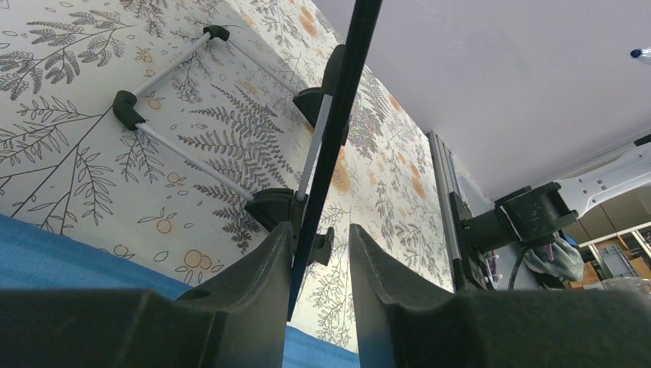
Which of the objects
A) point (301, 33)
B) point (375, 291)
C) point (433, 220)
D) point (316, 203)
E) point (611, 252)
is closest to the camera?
point (375, 291)

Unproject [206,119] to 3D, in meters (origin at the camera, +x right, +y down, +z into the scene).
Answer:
(-0.094, -0.053, 0.257)

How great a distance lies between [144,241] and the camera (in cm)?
17.7

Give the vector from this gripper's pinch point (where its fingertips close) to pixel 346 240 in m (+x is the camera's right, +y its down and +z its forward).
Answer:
(0.021, 0.032, 0.170)

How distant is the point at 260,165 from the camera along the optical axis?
278mm

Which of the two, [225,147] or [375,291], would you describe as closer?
[375,291]

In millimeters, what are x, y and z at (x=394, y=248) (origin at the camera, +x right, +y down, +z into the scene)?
(77, 70, 381)

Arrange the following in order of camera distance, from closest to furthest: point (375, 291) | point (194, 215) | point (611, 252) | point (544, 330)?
1. point (544, 330)
2. point (375, 291)
3. point (194, 215)
4. point (611, 252)

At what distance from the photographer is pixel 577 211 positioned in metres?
0.485

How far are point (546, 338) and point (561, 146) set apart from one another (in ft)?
3.074

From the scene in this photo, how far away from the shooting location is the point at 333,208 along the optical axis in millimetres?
330

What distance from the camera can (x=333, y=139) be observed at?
105 mm

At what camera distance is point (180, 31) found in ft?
0.935

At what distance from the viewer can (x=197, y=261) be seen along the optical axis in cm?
19.4

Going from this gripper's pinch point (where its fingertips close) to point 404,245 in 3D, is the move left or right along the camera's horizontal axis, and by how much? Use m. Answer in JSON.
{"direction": "right", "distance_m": 0.097}

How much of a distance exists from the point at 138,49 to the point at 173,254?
0.158 m

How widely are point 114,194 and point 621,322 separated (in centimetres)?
20.5

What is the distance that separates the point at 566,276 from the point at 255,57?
88.0 centimetres

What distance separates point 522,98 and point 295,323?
73.5cm

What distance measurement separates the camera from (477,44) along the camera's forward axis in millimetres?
668

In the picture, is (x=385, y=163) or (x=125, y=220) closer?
(x=125, y=220)

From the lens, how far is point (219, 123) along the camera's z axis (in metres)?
0.266

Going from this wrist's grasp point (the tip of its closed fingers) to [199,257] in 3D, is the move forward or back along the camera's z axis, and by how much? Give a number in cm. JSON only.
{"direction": "forward", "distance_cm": 4.7}

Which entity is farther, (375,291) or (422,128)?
(422,128)

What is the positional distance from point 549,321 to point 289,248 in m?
0.098

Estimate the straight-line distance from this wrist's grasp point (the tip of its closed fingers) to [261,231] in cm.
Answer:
10.5

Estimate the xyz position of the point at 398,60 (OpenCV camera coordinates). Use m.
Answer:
(0.154, -0.273, 0.708)
